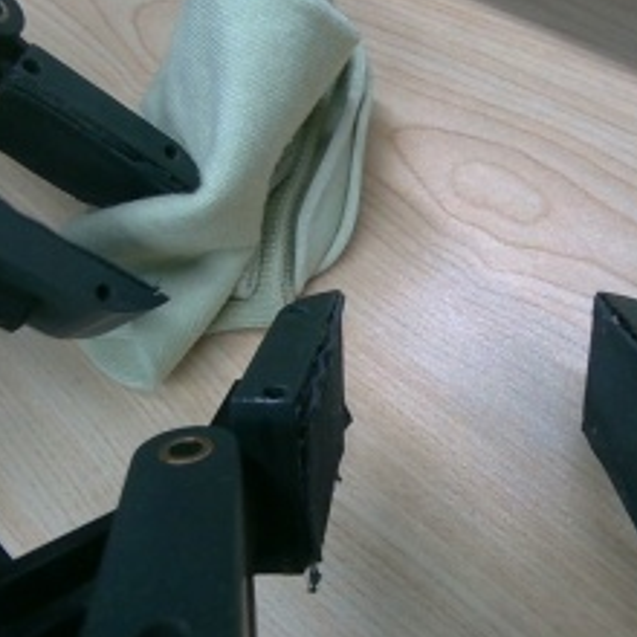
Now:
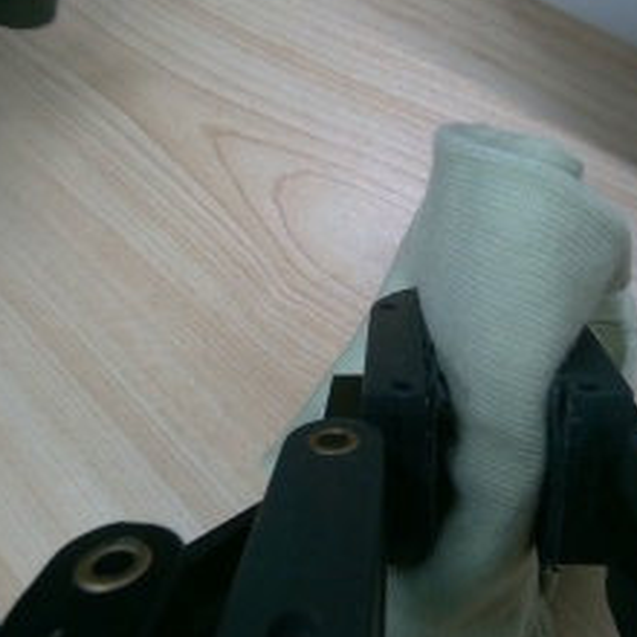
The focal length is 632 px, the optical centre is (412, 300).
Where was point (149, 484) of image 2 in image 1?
hidden
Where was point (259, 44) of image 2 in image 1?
out of view
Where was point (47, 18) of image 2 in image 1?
out of view
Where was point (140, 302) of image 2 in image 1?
hidden
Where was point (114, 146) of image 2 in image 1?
out of view
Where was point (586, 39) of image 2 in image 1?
out of view
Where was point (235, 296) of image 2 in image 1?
hidden
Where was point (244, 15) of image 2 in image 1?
out of view
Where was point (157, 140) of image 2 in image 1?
out of view
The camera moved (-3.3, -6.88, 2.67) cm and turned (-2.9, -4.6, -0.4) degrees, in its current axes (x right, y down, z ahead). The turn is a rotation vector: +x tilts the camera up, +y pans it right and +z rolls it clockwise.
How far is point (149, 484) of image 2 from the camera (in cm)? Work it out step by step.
Match in image 1: hidden, so can't triangulate
Depth ~ 15.1 cm
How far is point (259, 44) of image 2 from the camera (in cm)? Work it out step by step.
Match in image 1: out of view, so can't triangulate
Depth ~ 18.5 cm
